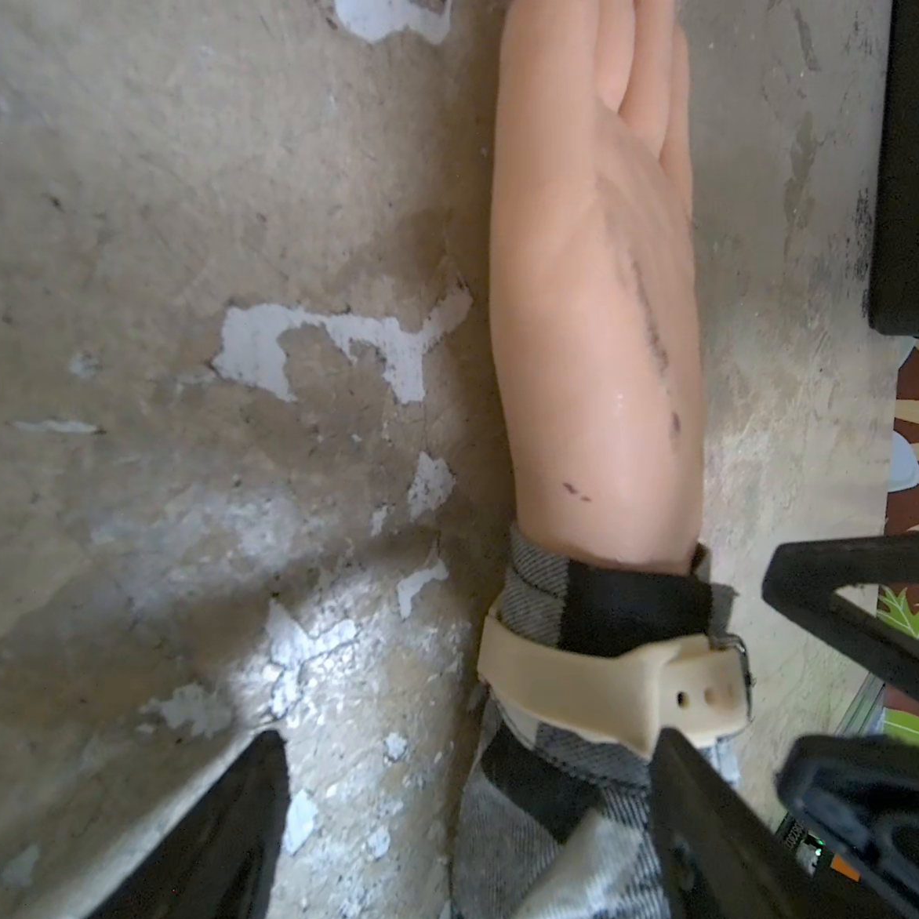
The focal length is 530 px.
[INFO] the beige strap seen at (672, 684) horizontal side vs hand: right
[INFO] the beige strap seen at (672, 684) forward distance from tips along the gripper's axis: 1.2 cm
